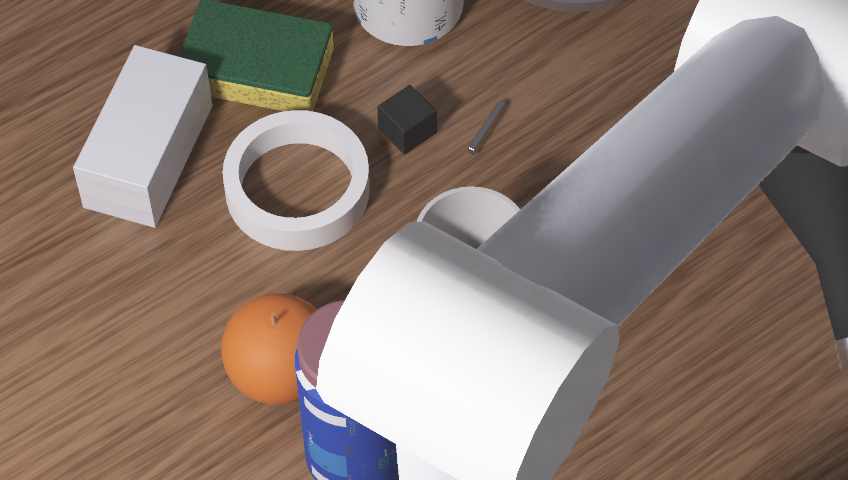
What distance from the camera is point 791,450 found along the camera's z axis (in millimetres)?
1346

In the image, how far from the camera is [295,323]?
4.341 ft

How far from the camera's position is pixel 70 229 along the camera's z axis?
143.5 cm

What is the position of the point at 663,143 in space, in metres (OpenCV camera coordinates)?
(0.102, -0.041, 0.921)

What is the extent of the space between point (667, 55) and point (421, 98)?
0.184 meters

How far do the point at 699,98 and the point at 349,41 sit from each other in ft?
1.973

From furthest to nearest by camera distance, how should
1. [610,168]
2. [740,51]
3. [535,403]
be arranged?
[740,51] → [610,168] → [535,403]

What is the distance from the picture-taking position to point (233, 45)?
1.480m

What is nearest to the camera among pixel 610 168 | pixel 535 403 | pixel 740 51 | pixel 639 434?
pixel 535 403

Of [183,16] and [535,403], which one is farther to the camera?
[183,16]

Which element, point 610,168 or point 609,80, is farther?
point 609,80

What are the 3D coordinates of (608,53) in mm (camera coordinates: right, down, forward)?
(129, -131, 1511)

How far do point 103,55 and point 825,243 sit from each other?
546 millimetres

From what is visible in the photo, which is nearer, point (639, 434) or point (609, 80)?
point (639, 434)

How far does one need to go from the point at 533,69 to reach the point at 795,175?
312 mm

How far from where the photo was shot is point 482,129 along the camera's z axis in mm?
1469

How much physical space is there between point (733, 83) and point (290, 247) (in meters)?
0.521

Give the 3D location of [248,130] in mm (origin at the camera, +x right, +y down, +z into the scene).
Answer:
(-118, -74, 1448)

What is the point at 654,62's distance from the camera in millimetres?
1507

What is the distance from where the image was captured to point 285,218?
1.410m

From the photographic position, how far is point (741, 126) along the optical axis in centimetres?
94.6

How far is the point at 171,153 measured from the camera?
1.425 m

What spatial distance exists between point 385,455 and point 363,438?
1.43 inches
